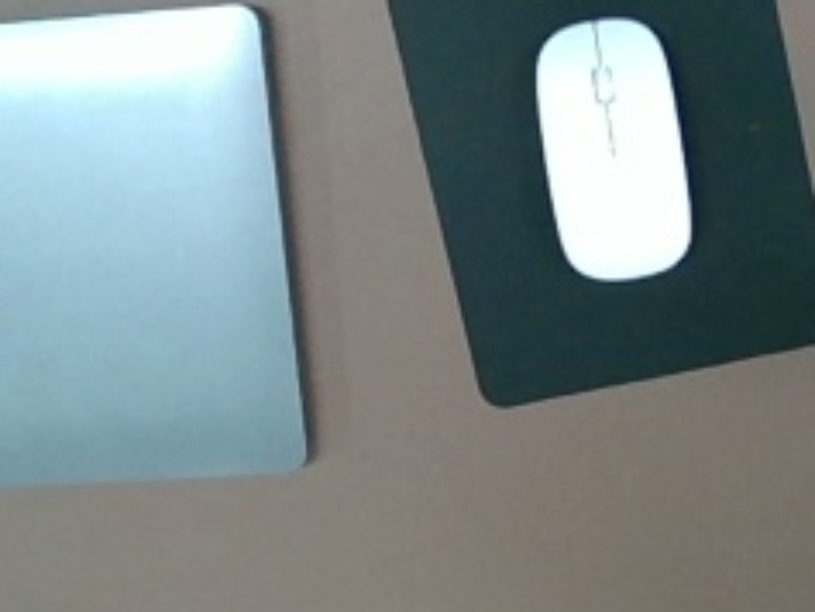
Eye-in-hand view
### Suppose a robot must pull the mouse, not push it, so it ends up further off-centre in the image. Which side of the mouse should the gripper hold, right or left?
right

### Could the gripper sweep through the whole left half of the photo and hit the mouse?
no

